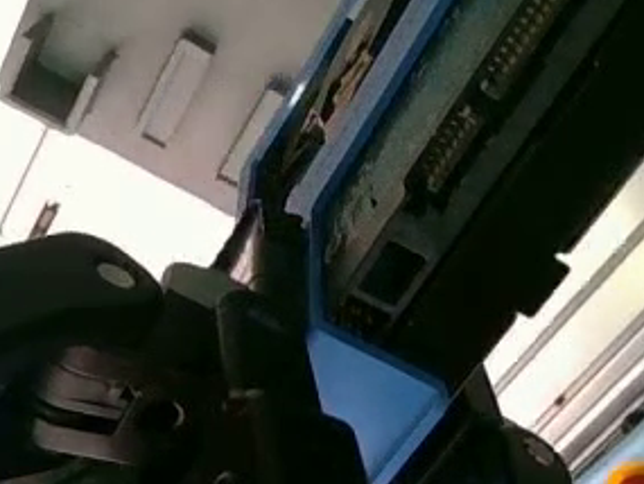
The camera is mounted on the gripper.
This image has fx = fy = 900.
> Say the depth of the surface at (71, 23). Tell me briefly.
Around 442 mm.
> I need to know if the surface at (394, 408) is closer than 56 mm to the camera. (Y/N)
N
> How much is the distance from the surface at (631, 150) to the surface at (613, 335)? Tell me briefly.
About 441 mm, straight-line.
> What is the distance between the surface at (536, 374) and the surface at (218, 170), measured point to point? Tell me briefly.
Straight line: 228 mm.
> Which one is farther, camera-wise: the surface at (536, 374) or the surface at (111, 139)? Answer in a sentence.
The surface at (536, 374) lies farther out.
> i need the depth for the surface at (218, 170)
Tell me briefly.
Close to 472 mm.
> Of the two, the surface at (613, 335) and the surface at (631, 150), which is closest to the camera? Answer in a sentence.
The surface at (631, 150) is closer.
